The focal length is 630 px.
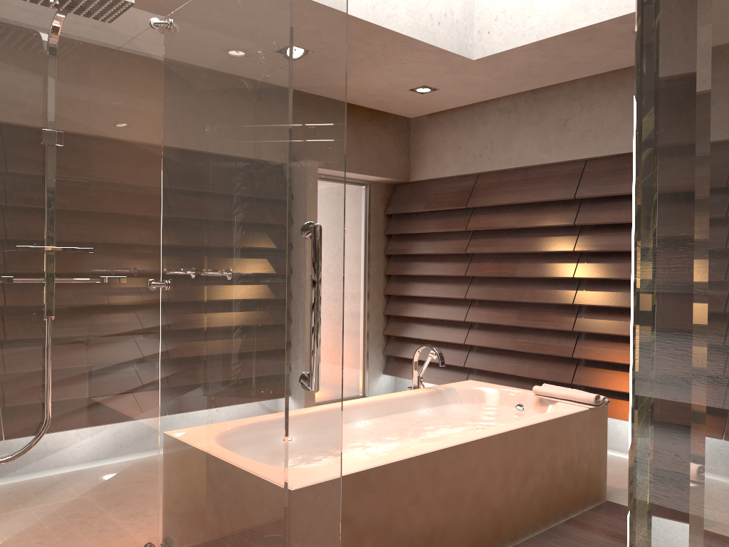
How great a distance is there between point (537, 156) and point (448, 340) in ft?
5.52

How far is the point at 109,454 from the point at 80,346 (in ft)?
0.83

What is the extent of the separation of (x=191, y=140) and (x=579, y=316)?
12.1ft

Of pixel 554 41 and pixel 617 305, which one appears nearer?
pixel 554 41

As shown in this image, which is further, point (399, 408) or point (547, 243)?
point (547, 243)

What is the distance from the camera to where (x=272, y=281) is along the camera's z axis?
1.53 metres

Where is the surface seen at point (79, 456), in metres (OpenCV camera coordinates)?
(-0.64, 0.41, 1.41)

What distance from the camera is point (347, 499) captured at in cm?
210

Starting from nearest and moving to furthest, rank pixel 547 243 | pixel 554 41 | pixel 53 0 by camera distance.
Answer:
pixel 53 0, pixel 554 41, pixel 547 243

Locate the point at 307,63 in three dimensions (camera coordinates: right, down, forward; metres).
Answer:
(-0.14, -0.51, 1.55)

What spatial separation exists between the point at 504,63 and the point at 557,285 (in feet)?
5.47

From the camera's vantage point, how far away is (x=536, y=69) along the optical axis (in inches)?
162

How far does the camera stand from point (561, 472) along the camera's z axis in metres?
2.99

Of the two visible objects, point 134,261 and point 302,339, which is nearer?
point 134,261

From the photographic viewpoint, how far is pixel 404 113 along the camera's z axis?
532cm

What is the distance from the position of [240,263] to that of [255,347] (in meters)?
0.20

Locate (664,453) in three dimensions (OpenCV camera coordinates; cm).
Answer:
(9, 5, 18)

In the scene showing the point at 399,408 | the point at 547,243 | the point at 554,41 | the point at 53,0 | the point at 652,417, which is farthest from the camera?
the point at 547,243

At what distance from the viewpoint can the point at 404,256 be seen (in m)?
5.89

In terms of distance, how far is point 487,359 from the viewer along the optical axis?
5.12 meters

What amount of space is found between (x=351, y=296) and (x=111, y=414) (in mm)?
4348

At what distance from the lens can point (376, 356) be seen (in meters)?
5.93

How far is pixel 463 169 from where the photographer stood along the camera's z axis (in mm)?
5359
